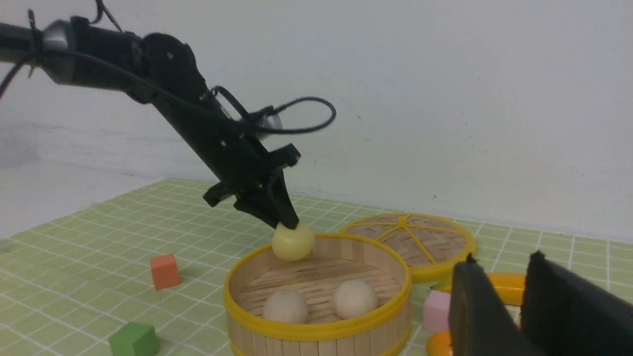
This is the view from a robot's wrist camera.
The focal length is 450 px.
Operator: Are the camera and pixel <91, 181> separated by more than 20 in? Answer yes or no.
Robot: yes
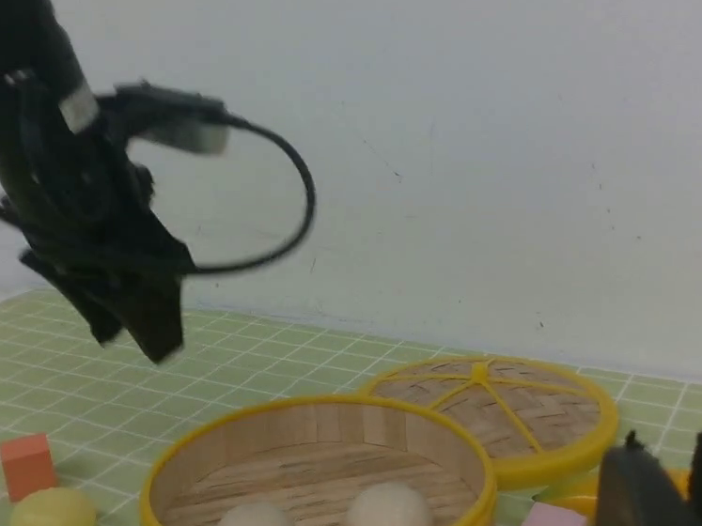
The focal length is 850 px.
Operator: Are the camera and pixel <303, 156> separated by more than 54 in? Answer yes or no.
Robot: no
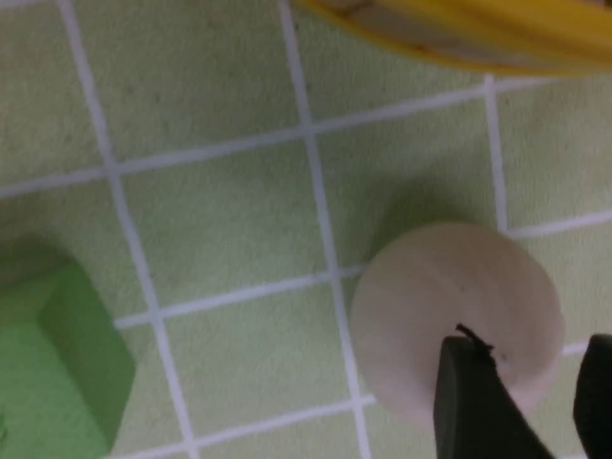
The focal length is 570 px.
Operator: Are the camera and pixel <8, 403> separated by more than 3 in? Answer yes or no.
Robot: yes
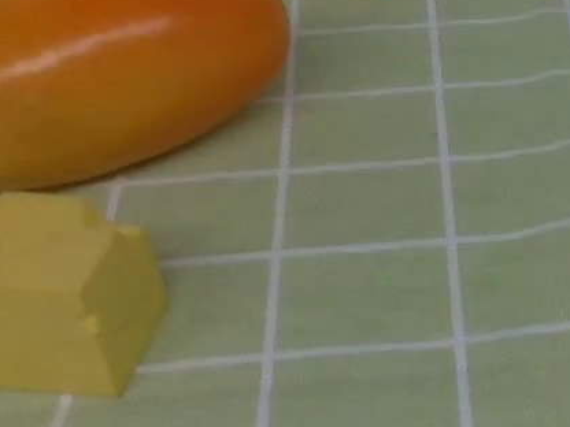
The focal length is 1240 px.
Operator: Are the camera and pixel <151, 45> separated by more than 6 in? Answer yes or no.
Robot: yes
